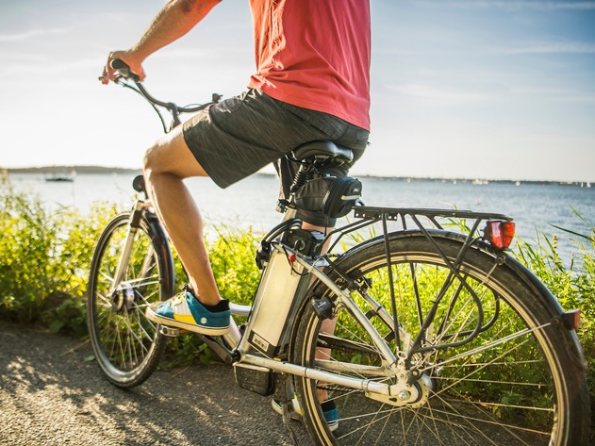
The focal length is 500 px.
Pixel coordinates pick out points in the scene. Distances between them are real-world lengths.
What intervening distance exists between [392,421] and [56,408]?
1.80 m

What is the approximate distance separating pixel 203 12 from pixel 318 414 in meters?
1.84

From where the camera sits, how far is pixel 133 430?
252cm

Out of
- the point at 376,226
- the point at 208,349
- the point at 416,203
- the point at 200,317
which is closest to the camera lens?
the point at 200,317

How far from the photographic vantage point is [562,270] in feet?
9.94

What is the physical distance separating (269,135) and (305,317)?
76 centimetres

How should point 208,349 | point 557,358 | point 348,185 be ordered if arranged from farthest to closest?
point 208,349 > point 348,185 > point 557,358

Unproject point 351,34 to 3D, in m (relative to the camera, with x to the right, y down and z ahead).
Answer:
(0.23, -0.80, 2.13)

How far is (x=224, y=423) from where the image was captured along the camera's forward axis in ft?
8.50

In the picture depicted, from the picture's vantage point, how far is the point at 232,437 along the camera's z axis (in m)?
2.46

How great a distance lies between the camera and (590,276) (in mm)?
2939

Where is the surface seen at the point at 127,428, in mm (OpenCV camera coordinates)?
(-856, 1036, 2539)

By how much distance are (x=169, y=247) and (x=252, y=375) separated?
92 cm

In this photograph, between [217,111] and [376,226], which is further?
[376,226]

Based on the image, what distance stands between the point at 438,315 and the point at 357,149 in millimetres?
1234

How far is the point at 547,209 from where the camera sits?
73.5 feet

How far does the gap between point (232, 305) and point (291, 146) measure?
96 centimetres

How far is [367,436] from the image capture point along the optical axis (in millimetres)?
2446

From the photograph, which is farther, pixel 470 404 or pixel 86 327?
pixel 86 327

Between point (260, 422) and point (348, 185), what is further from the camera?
point (260, 422)

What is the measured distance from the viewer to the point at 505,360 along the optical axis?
2548 millimetres

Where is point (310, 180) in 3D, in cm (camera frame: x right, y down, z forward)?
(5, -17, 207)

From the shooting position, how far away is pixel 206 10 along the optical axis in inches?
89.2
